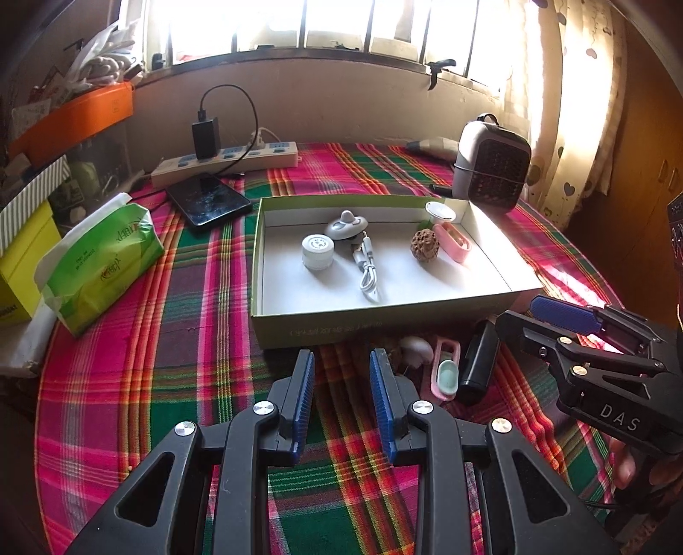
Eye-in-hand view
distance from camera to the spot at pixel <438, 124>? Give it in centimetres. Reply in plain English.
It's roughly 53.8 centimeters from the lens.
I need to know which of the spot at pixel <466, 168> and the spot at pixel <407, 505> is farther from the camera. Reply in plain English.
The spot at pixel <466, 168> is the more distant one.
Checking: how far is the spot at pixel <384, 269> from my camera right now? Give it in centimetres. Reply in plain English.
About 23.2 centimeters.
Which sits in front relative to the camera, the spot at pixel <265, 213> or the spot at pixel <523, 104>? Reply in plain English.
The spot at pixel <265, 213> is closer to the camera.
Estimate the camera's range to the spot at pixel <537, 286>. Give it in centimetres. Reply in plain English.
Approximately 19.1 centimeters.
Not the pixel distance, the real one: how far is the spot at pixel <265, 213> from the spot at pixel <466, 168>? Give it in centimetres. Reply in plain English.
It comes to 26.3 centimeters.
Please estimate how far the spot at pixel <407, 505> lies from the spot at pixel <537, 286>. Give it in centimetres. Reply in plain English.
Approximately 20.6 centimeters.
